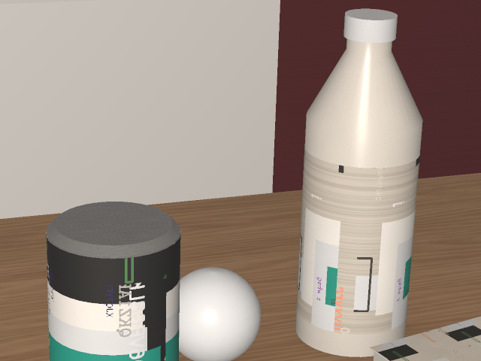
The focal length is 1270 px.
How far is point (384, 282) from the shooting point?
29.39 inches

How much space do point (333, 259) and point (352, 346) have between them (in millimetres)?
56

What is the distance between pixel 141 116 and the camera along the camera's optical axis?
160.2 cm

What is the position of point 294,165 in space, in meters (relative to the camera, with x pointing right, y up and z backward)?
(0.142, 0.041, -3.350)

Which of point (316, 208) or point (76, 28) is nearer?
point (316, 208)

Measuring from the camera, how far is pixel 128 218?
63.1 cm

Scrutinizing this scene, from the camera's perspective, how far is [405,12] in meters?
3.309

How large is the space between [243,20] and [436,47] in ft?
6.071

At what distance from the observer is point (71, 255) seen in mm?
601

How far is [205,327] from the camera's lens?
71.4 centimetres

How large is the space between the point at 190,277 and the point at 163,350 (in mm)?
109

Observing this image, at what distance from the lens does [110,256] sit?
0.596 m

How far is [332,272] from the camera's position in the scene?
745 mm

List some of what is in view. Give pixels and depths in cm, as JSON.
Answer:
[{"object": "ball", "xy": [216, 315], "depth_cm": 71.4}]

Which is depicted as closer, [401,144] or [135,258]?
[135,258]

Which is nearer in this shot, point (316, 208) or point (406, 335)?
point (316, 208)

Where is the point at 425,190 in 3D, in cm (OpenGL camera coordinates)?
(15.2, -0.8, -103.6)

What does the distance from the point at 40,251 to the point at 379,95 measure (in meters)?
0.300
